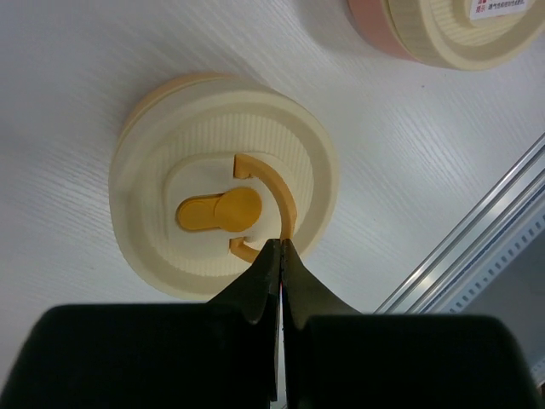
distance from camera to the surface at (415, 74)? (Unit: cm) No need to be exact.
24 cm

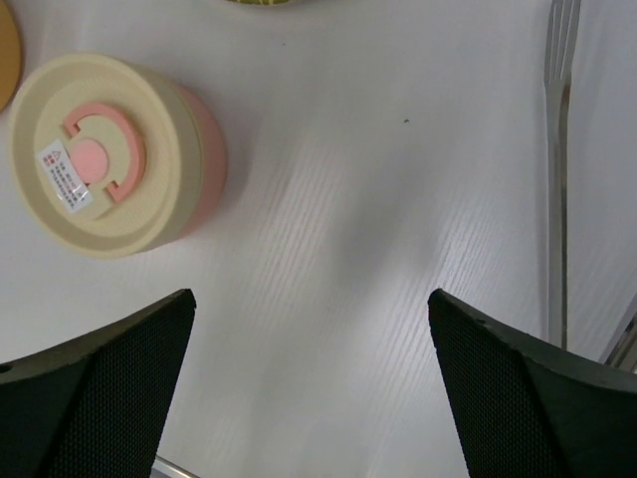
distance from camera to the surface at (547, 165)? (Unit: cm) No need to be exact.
23 cm

